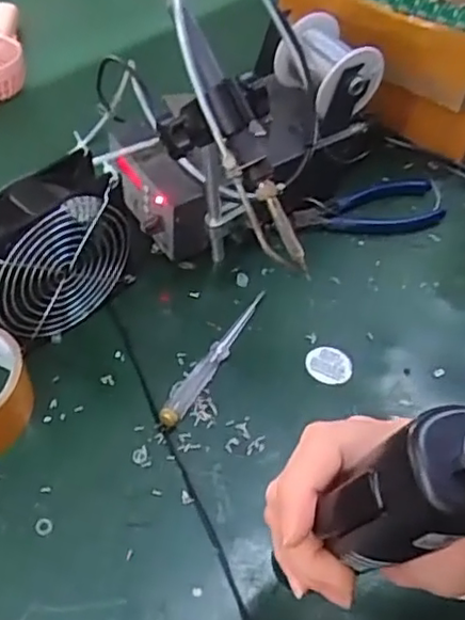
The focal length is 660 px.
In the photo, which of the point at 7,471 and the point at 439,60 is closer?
the point at 7,471

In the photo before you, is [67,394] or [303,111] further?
[303,111]

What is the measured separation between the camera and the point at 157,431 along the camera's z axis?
1.512 feet

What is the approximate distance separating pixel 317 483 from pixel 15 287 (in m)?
0.270

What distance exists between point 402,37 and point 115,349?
0.339m

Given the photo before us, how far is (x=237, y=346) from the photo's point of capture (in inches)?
20.10

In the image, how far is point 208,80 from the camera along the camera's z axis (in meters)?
0.398

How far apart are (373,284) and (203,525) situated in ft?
0.814

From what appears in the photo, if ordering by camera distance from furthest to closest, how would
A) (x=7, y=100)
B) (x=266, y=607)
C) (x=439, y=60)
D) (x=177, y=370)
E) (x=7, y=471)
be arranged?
(x=7, y=100)
(x=439, y=60)
(x=177, y=370)
(x=7, y=471)
(x=266, y=607)

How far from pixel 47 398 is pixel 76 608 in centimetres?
14.7

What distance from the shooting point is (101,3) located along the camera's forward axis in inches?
33.18

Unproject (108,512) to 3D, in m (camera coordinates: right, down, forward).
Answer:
(-0.081, 0.132, 0.425)

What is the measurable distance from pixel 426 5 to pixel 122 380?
48.3 centimetres

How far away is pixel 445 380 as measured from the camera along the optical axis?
0.503m

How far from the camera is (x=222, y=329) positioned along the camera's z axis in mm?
520

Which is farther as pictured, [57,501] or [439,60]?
[439,60]

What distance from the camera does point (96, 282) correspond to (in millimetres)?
492

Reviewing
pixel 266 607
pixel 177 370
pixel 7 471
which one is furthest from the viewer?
pixel 177 370

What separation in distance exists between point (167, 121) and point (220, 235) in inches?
4.99

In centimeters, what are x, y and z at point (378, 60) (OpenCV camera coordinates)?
(11.5, -19.8, 53.2)

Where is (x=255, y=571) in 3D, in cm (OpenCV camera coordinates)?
(1.3, 15.8, 40.3)

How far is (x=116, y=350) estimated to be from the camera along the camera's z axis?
1.645 feet

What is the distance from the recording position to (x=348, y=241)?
23.08 inches
